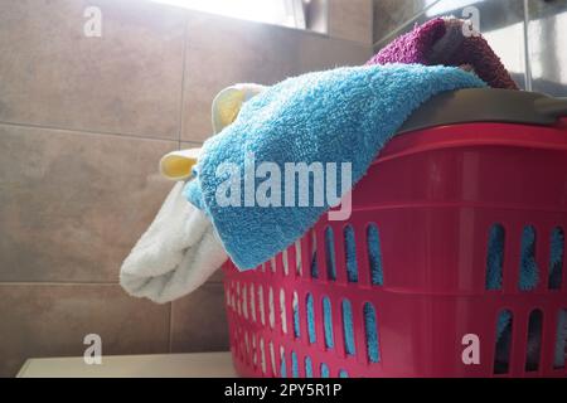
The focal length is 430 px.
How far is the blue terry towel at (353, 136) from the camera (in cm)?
30.6
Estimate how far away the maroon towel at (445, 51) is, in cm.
38.5
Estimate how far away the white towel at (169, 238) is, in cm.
57.8
